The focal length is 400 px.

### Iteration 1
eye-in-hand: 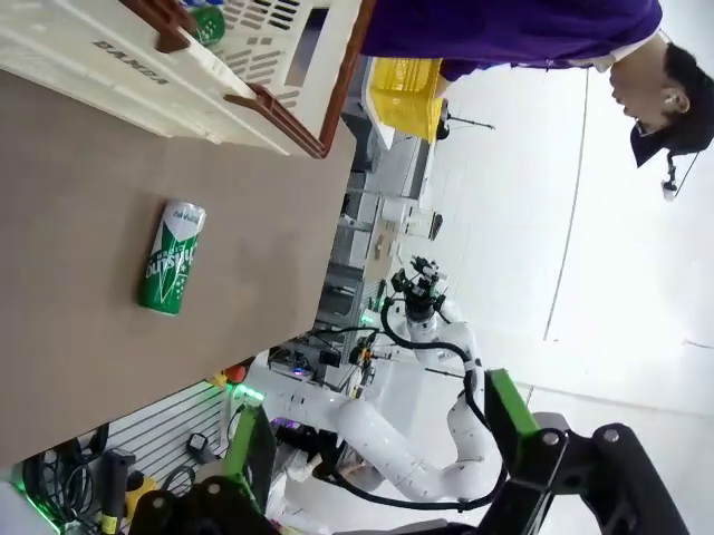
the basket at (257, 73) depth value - 38 cm
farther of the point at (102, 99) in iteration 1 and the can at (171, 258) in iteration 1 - the can at (171, 258) in iteration 1

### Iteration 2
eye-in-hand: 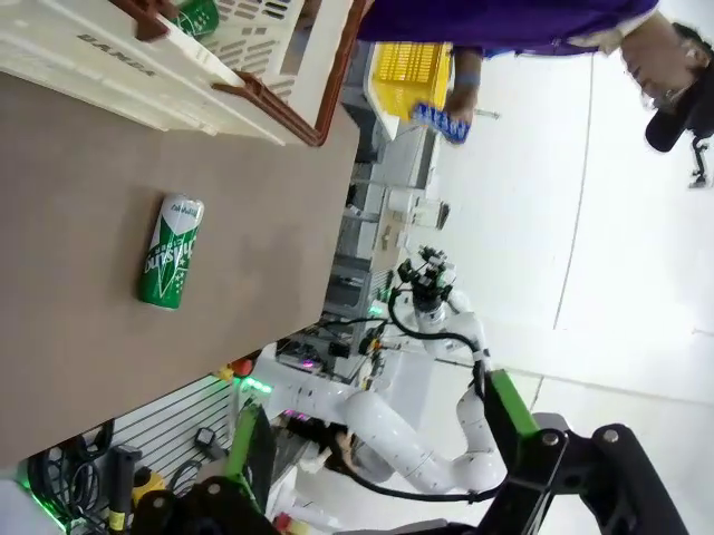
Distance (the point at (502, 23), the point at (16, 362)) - 85 cm
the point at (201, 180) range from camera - 51 cm
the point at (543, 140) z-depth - 405 cm

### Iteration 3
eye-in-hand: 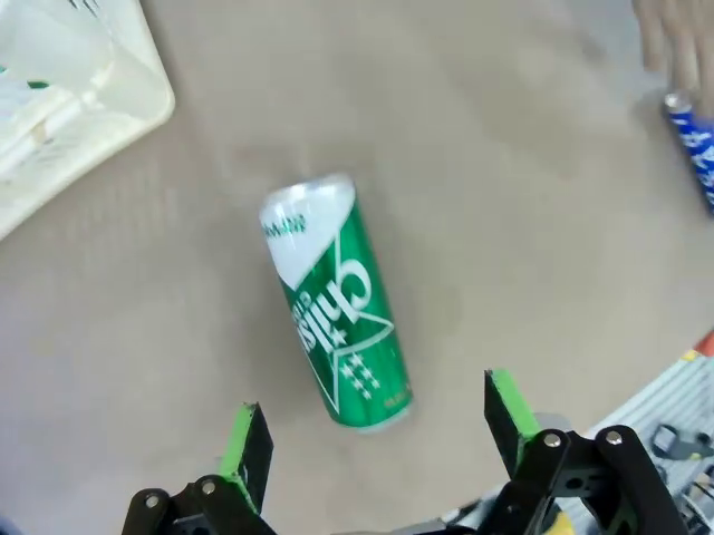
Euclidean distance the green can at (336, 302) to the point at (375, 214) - 7 cm
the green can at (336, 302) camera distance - 20 cm
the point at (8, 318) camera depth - 22 cm
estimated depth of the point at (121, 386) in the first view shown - 44 cm
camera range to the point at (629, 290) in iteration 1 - 381 cm

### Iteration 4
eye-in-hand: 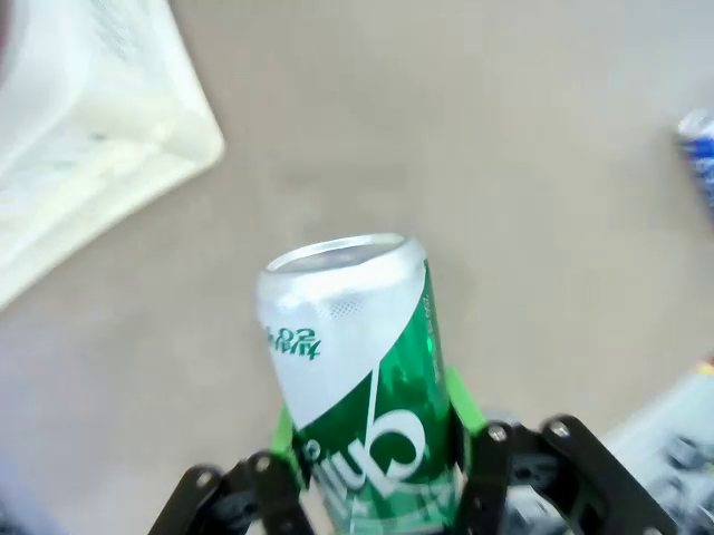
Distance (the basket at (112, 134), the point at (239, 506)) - 14 cm
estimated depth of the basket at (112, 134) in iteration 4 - 13 cm
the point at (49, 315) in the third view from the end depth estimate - 31 cm

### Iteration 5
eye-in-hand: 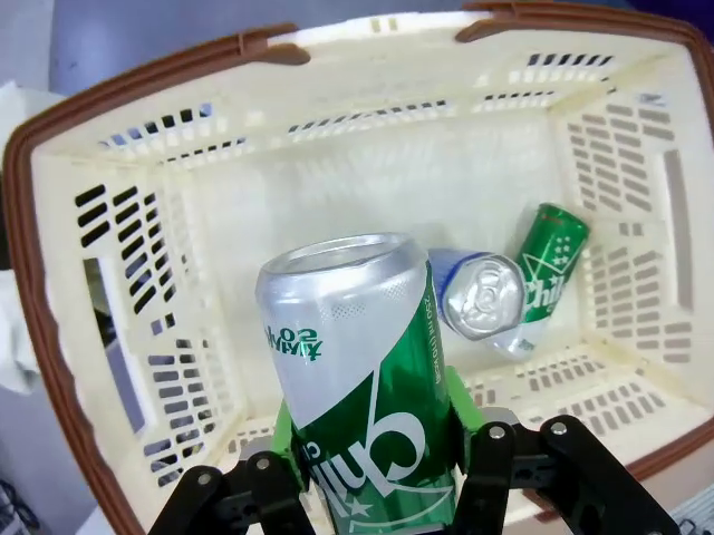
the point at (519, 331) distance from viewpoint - 31 cm
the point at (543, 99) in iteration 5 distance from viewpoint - 30 cm
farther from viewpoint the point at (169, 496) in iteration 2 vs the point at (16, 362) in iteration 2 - the point at (16, 362) in iteration 2

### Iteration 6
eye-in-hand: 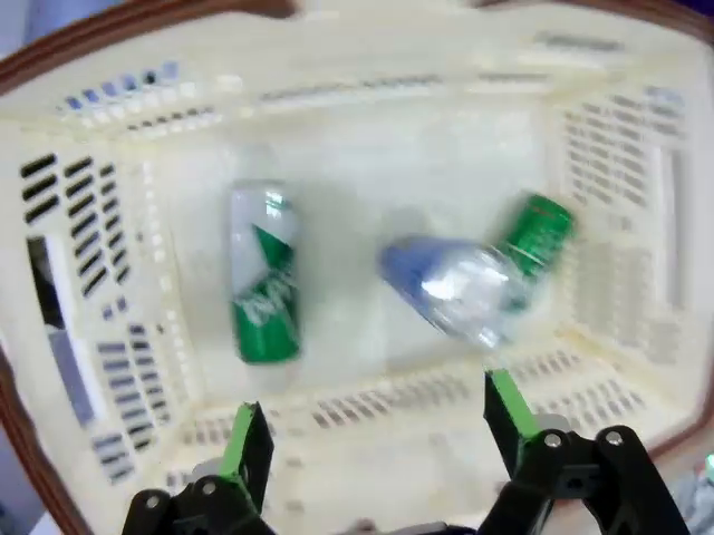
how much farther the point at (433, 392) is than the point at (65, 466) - 17 cm
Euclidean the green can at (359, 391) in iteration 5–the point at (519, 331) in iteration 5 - 25 cm
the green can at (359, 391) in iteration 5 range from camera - 10 cm
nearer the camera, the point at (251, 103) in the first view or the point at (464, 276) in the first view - the point at (251, 103) in the first view
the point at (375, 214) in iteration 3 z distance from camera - 24 cm
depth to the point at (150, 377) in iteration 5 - 23 cm
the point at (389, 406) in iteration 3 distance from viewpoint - 21 cm
